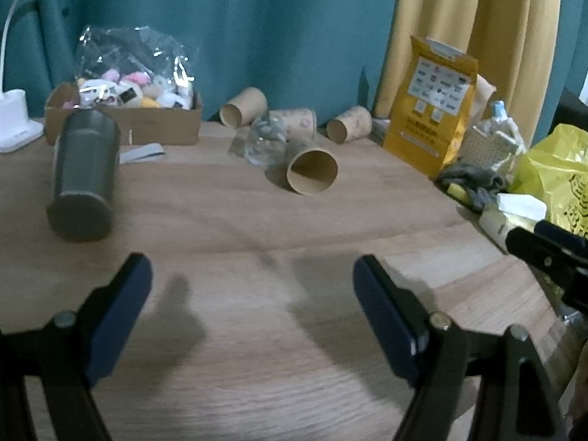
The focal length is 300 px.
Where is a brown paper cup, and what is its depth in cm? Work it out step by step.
Pixel: (250, 104)
Opposite edges: (223, 124), (263, 94)
Apparent span = √((263 − 223)² + (124 − 94)²) = 50 px
True span ≈ 10.3 cm
Distance = focal length × true span / apparent span = 300 × 10.3 / 50 = 61.8 cm
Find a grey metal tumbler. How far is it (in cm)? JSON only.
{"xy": [88, 144], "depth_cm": 29.5}
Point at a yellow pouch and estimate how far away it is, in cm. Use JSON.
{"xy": [431, 109], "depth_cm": 51.0}
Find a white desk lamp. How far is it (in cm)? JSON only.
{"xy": [5, 115], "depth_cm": 38.1}
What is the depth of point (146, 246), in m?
0.297
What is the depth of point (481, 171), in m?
0.441
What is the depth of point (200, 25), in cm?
51.2
